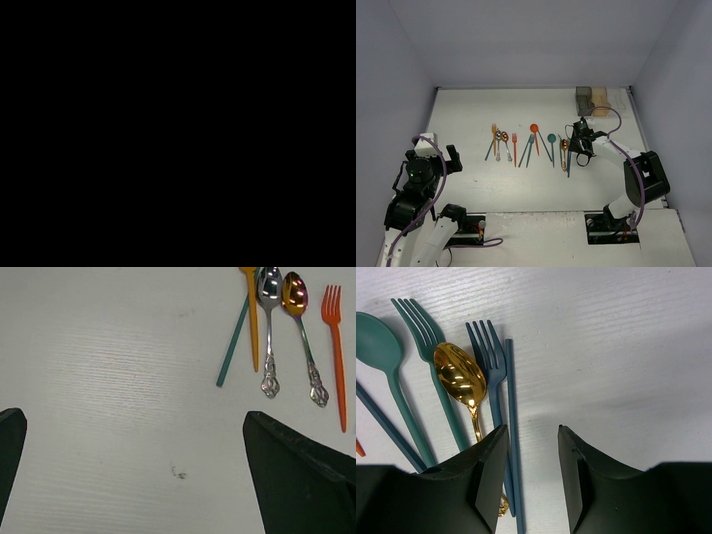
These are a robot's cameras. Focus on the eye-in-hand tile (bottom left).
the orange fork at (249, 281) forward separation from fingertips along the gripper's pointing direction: 0.30 metres.
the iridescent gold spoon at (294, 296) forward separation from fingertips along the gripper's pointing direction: 0.27 metres.
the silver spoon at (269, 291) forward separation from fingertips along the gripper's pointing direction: 0.28 metres.
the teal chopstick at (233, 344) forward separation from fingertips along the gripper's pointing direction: 0.23 metres.
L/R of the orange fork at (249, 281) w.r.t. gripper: Right.
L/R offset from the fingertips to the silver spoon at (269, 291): Right by 0.15 metres.
